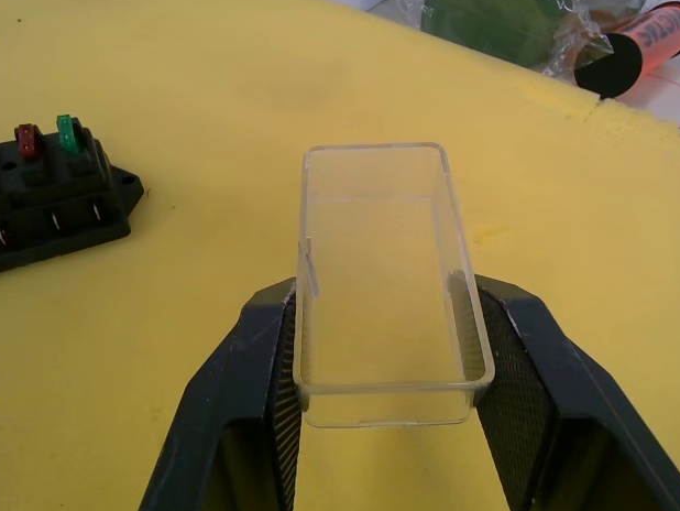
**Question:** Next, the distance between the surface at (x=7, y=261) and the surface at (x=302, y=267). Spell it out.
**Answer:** Thirteen centimetres.

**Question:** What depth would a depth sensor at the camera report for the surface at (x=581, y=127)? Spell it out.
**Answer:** Twenty-five centimetres.

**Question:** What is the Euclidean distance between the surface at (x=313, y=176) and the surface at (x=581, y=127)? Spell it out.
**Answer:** Twenty-one centimetres.

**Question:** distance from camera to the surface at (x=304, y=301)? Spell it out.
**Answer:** Eight centimetres.

